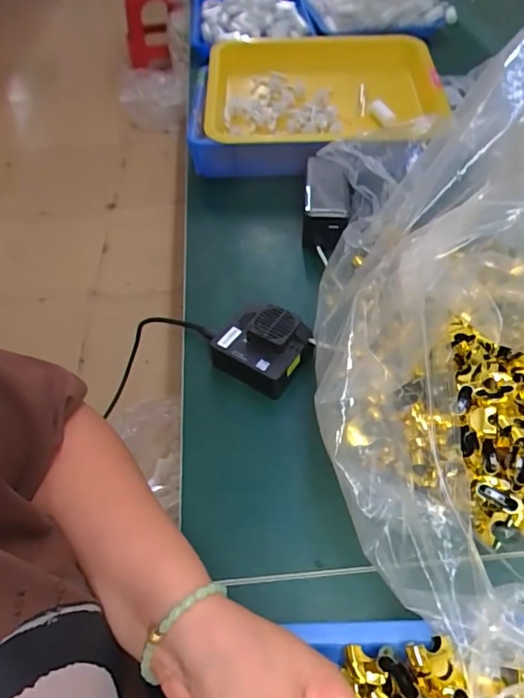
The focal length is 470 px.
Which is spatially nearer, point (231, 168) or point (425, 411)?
point (425, 411)

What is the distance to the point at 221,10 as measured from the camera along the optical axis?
102.5 centimetres

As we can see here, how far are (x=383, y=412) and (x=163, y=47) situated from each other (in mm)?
2682

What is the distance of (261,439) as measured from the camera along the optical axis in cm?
42.6

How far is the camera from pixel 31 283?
201.7 centimetres

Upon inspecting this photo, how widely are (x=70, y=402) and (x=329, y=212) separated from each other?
0.35 metres

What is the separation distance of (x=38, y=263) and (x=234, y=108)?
1.56 meters

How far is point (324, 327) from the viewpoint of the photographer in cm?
40.5

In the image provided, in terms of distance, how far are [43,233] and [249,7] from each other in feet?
4.30

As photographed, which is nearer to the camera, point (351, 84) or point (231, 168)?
point (231, 168)

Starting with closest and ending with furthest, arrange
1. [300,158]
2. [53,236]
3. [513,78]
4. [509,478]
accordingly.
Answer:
[513,78] → [509,478] → [300,158] → [53,236]

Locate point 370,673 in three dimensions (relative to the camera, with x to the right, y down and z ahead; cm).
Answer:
(6.7, 20.0, 29.1)

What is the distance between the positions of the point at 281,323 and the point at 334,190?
24.4cm

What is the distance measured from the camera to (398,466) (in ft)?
1.23

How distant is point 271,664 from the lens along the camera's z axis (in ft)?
0.77

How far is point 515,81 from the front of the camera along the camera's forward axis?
322 millimetres

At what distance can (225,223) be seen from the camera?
2.011ft

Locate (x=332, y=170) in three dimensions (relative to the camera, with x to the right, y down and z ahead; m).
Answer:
(0.086, -0.220, 0.579)

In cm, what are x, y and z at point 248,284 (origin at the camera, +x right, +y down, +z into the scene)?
(-1.5, -7.3, 53.3)

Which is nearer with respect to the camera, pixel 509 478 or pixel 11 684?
pixel 11 684

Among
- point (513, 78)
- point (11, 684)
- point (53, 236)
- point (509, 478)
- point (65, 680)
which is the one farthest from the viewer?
point (53, 236)

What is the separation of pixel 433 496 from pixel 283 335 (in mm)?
182

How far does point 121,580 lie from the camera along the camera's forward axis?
0.27m
